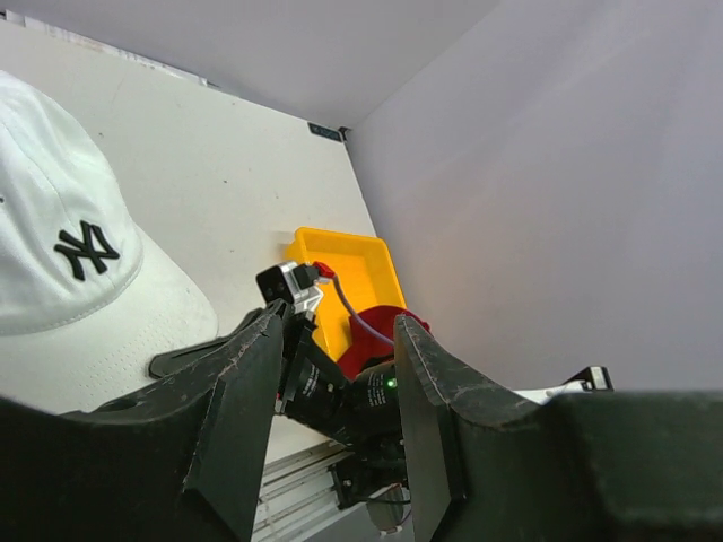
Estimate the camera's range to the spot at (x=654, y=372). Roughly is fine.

729 millimetres

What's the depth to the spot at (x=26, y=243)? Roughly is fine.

257 millimetres

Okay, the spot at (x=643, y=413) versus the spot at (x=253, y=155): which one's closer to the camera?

The spot at (x=643, y=413)

